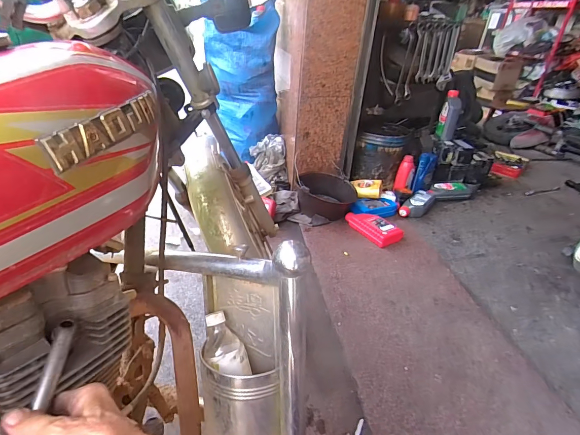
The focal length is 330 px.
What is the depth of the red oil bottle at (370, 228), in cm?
144.9
